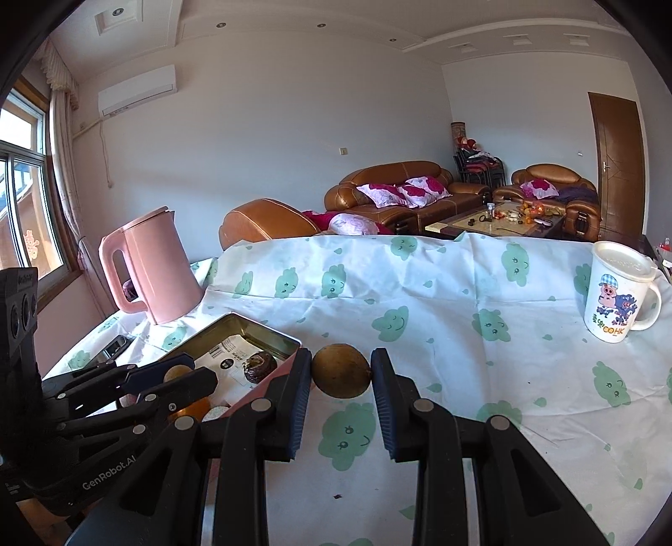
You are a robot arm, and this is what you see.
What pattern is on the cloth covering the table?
Green smiling cloud-like shapes on white
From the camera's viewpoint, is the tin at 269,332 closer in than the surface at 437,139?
Yes
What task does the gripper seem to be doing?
Moving a round, fruit-like item
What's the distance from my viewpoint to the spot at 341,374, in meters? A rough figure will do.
Roughly 0.1 m
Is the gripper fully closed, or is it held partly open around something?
Partly open, around a round object
